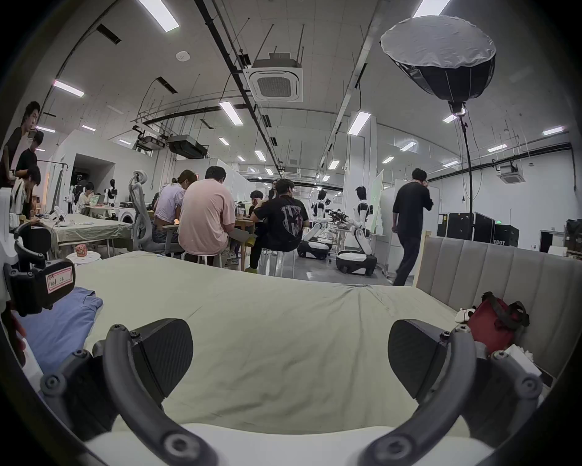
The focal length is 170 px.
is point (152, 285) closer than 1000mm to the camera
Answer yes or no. Yes
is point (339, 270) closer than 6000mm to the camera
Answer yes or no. Yes
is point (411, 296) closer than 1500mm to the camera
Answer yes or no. Yes
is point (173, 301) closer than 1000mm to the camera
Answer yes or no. Yes
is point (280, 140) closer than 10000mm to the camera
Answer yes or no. Yes
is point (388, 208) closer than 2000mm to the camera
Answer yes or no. No
